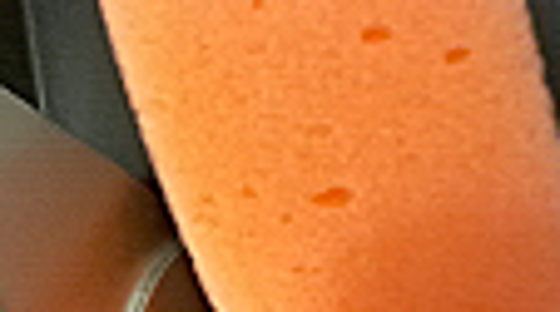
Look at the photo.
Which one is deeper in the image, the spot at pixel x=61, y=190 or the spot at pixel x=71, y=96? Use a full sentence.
Seen from the camera, of the spot at pixel x=71, y=96 and the spot at pixel x=61, y=190 the further one is the spot at pixel x=71, y=96.
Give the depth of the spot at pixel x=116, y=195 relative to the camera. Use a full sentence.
The scene depth at the spot at pixel x=116, y=195 is 163 mm.
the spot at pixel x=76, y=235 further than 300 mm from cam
No.
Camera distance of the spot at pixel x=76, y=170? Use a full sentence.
From where the picture was taken, the spot at pixel x=76, y=170 is about 157 mm away.
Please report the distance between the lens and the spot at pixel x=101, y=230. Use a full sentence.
The camera is separated from the spot at pixel x=101, y=230 by 154 mm.
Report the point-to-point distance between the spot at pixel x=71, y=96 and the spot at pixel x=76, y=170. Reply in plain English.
Straight-line distance, the spot at pixel x=71, y=96 to the spot at pixel x=76, y=170: 179 mm.
